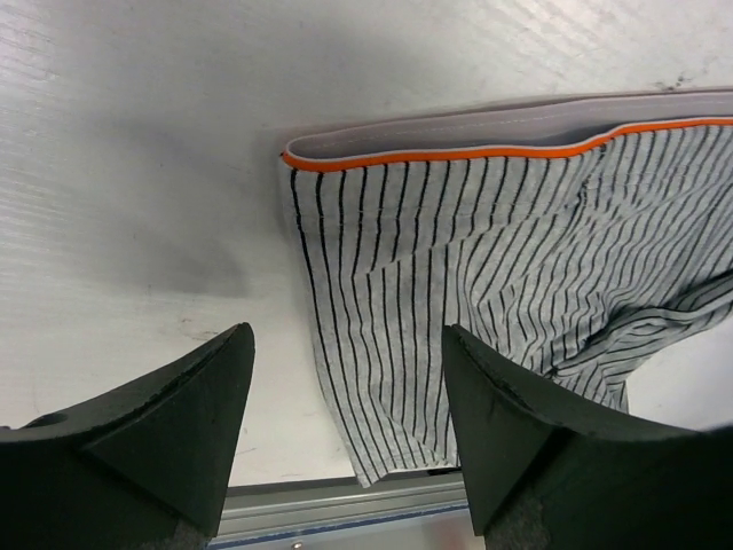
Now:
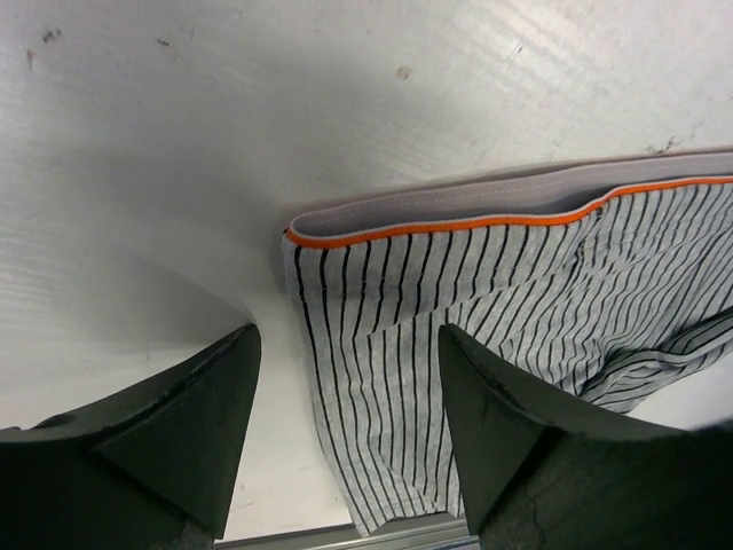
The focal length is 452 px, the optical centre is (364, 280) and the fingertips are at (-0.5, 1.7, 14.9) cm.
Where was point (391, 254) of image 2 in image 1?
[388, 183]
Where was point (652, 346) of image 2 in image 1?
[658, 304]
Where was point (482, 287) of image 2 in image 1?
[481, 223]
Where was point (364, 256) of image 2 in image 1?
[361, 182]
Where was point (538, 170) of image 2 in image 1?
[541, 102]
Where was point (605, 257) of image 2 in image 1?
[609, 200]
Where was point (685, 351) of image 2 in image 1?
[691, 308]
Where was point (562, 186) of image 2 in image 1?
[565, 119]
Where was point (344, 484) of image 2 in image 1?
[345, 432]
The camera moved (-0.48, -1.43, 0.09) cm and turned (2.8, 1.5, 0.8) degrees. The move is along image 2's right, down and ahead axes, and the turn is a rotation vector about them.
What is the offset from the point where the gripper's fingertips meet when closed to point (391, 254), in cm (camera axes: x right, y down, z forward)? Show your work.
Same point in image 1: (388, 183)
Lens distortion: small
With the camera's turn undone = (388, 183) rotated by (-2.8, -1.5, -0.8) degrees = (375, 206)
Disparity in y = 206 − 254 = -48 px
Pixels from centre = 206 − 280 = -74 px
Depth = (focal length × move down − pixels from centre × move ahead) / disparity = (452 × (-1.43) − (-74) × 0.09) / (-48) = (-646.36 − (-6.66)) / (-48) = -639.7 / (-48) = 13.3 cm
Right of the camera = (x − centre x) × depth / focal length = (391 − 364) × 13.3 / 452 = 0.8 cm
Down from the camera = (y − centre y) × depth / focal length = (254 − 280) × 13.3 / 452 = -0.8 cm
From the fingertips = (right, down, depth) − fingertips = (0.8, -0.8, 13.3) − (-0.5, 1.7, 14.9) = (1.3, -2.5, -1.6) cm
Between the fingers? no
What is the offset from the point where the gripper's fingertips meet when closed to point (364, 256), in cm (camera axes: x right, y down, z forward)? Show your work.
Same point in image 1: (361, 182)
Lens distortion: small
With the camera's turn undone = (361, 182) rotated by (-2.8, -1.5, -0.8) degrees = (348, 205)
Disparity in y = 205 − 256 = -51 px
Pixels from centre = 205 − 280 = -75 px
Depth = (focal length × move down − pixels from centre × move ahead) / disparity = (452 × (-1.43) − (-75) × 0.09) / (-51) = (-646.36 − (-6.75)) / (-51) = -639.61 / (-51) = 12.5 cm
Right of the camera = (x − centre x) × depth / focal length = (364 − 364) × 12.5 / 452 = 0.0 cm
Down from the camera = (y − centre y) × depth / focal length = (256 − 280) × 12.5 / 452 = -0.7 cm
From the fingertips = (right, down, depth) − fingertips = (0.0, -0.7, 12.5) − (-0.5, 1.7, 14.9) = (0.5, -2.4, -2.4) cm
Between the fingers? no
